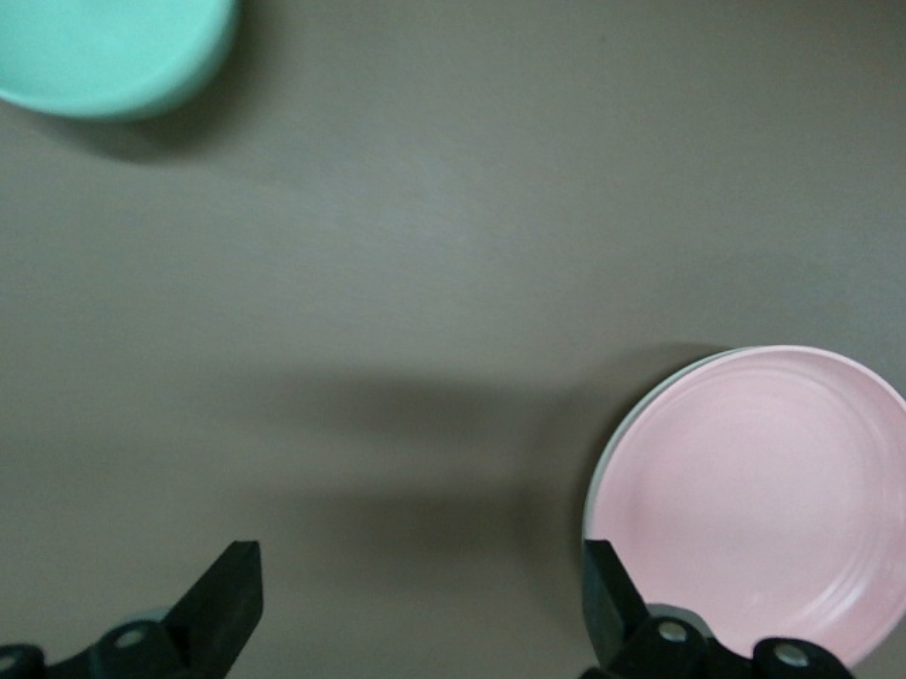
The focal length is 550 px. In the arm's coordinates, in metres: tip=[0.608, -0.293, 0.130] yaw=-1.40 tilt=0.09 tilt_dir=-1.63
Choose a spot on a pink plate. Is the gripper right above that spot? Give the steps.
Pink plate: at (746, 494)
Spot straight below the gripper: (417, 431)
Offset right in the image: about 0.189 m
Offset up in the image: about -0.043 m
Image right, in the arm's axes = (cos(yaw), sin(yaw)) = (cos(-1.40), sin(-1.40)) = (0.170, -0.985)
Image up, in the arm's axes = (-sin(yaw), cos(yaw)) = (0.985, 0.170)
Move = offset right * image right + offset up * image up = 0.189 * (0.170, -0.985) + (-0.043) * (0.985, 0.170) = (-0.010, -0.193) m
New position = tip + move = (0.608, -0.293) + (-0.010, -0.193) = (0.598, -0.486) m
Distance to move = sqrt((-0.010)^2 + (-0.193)^2) = 0.193 m
Lined up (within 0.02 m)? 0.193 >= 0.02, so no
